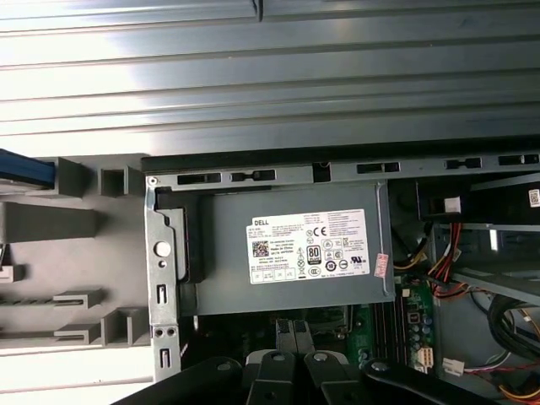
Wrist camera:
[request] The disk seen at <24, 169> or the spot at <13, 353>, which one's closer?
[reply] the disk seen at <24, 169>
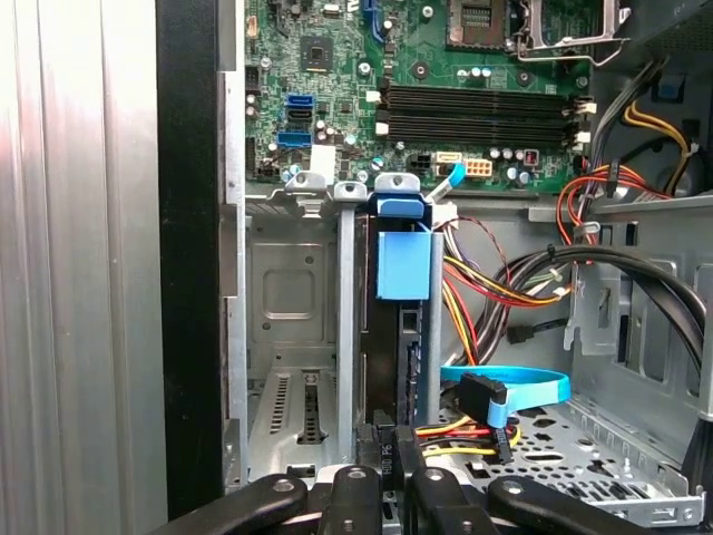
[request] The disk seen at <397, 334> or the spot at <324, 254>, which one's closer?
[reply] the disk seen at <397, 334>
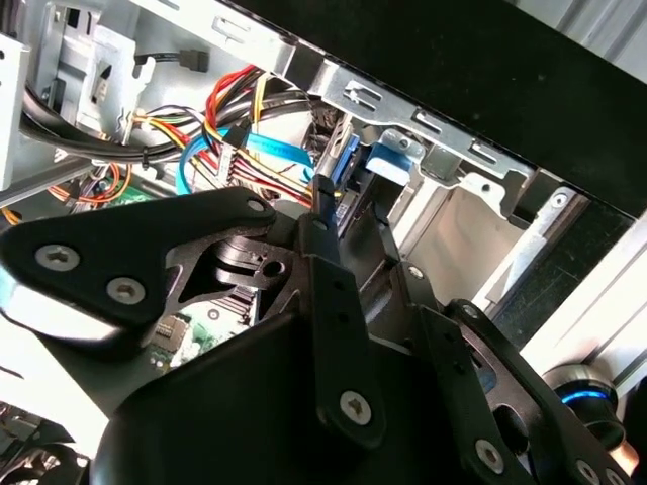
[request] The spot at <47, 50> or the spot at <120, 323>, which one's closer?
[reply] the spot at <120, 323>
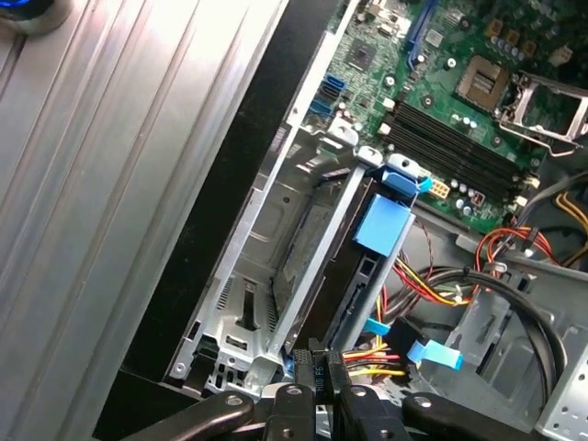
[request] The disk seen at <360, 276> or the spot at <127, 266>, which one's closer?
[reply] the disk seen at <360, 276>
